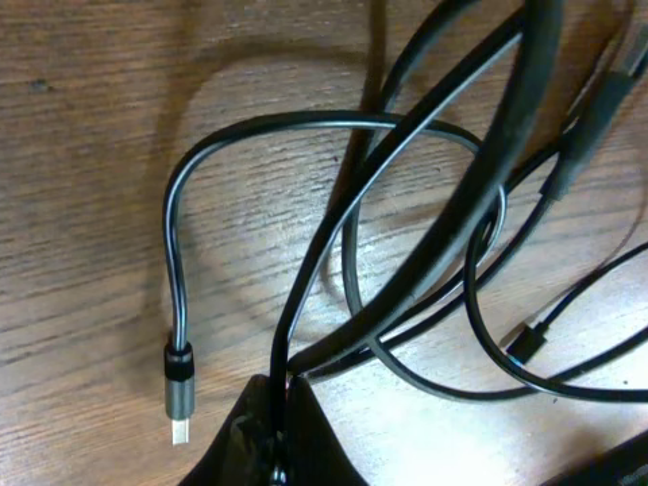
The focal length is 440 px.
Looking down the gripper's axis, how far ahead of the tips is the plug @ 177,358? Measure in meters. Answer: 0.023 m.
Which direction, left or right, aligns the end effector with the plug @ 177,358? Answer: Left.
